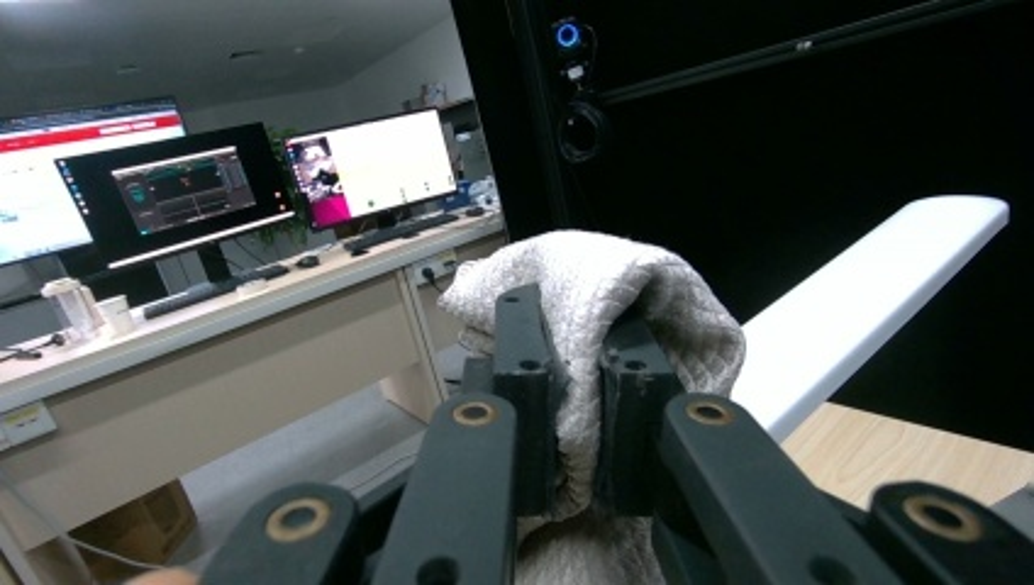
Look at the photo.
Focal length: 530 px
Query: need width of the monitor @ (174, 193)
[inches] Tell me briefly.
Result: The true width of the monitor @ (174, 193) is 13.8 in.
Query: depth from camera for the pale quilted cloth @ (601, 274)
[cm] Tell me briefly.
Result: Looking through the camera, the pale quilted cloth @ (601, 274) is about 9.3 cm away.
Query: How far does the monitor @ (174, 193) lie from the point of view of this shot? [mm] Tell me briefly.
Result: The z-distance from the camera to the monitor @ (174, 193) is 1739 mm.
